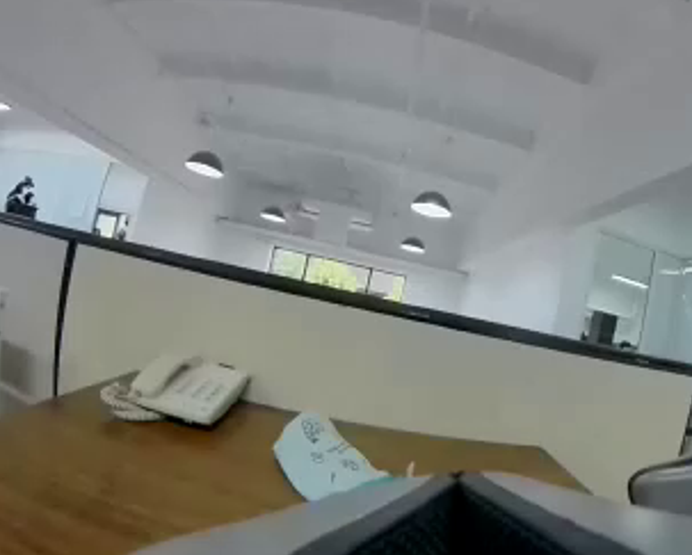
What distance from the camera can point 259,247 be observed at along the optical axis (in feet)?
18.669

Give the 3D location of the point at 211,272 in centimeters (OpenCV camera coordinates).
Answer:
(-31.1, -1.2, 82.1)

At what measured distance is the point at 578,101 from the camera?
117.94 inches

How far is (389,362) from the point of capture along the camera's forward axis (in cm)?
75.7

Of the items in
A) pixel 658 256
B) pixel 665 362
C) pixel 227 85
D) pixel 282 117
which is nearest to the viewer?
pixel 665 362

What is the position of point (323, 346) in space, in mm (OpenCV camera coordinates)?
(-53, 150, 773)

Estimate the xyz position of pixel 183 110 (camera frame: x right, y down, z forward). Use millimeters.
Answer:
(-2393, -2331, 4816)

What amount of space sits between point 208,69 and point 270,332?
4571mm

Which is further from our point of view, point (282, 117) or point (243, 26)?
point (282, 117)

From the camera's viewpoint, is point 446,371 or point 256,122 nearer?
point 446,371

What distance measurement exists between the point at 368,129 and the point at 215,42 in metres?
2.196

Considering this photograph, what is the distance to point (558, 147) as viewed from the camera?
3394 mm

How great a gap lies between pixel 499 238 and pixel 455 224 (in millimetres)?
980

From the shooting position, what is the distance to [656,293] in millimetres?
3150

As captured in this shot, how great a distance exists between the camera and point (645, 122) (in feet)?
6.170

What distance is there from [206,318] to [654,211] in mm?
4403

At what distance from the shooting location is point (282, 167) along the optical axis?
19.017 feet

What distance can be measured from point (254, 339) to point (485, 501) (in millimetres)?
749

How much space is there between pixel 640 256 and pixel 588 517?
485.8 cm

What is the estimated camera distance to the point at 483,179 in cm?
488.2

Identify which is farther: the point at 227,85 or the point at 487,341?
the point at 227,85

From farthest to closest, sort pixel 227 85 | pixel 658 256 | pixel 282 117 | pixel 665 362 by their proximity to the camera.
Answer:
pixel 282 117
pixel 227 85
pixel 658 256
pixel 665 362

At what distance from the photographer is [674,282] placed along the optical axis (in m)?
3.098
